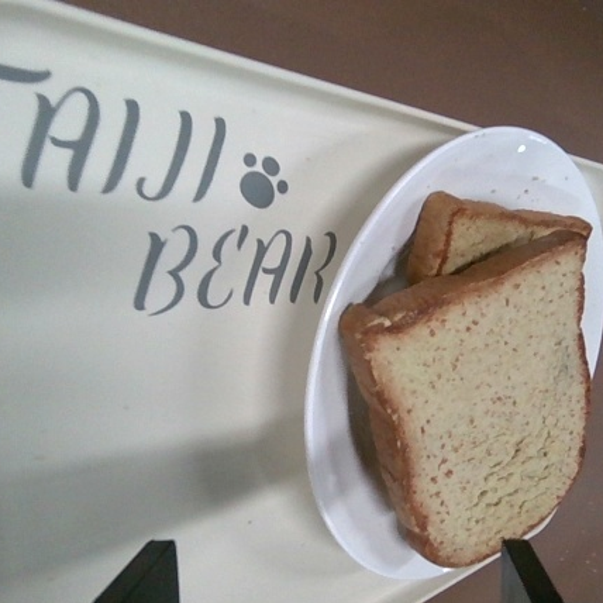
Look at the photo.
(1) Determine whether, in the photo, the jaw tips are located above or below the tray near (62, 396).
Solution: below
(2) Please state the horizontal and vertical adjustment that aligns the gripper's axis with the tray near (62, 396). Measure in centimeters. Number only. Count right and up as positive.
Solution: (-8.8, 4.5)
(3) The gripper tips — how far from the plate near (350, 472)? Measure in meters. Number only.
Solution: 0.073
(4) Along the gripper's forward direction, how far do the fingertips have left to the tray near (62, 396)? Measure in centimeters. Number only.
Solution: 1.0
